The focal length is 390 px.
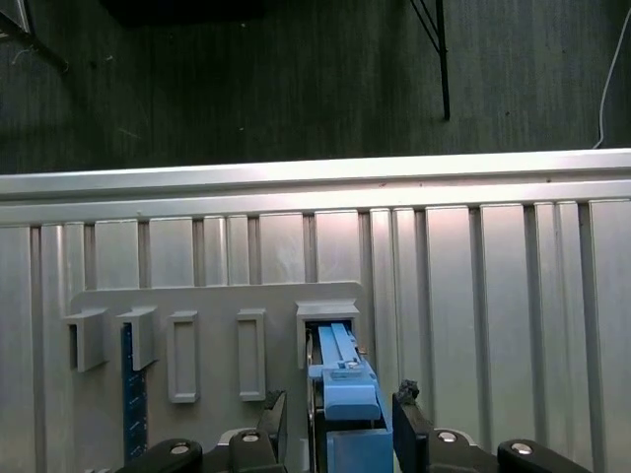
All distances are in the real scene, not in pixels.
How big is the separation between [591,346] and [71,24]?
4.608ft

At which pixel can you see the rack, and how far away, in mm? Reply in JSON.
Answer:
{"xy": [252, 305], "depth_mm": 270}

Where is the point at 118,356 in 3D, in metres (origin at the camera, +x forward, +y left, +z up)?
(0.269, 0.136, -0.079)

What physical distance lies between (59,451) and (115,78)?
1106mm

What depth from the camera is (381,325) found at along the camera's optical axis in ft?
0.905

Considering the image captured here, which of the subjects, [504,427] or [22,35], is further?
[22,35]

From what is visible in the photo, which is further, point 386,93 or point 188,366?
point 386,93

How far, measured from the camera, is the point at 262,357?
261 mm

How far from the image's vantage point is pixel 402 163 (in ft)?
0.920

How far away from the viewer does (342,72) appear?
1.113 meters

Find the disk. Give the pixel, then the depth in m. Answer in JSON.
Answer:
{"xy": [345, 388], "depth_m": 0.124}

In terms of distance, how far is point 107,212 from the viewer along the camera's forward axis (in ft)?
0.915

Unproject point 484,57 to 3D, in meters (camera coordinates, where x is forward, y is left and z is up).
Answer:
(1.134, -0.499, 0.541)

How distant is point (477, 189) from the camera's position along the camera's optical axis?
28.1cm

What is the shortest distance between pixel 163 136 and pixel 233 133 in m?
0.199

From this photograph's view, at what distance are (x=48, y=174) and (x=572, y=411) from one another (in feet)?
1.353

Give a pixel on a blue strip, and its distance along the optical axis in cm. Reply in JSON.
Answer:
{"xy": [128, 384], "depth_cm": 24.5}

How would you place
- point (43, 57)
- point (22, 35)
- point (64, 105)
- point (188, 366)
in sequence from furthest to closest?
point (64, 105)
point (43, 57)
point (22, 35)
point (188, 366)

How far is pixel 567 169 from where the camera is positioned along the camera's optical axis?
0.919ft

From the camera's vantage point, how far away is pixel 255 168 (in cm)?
28.0
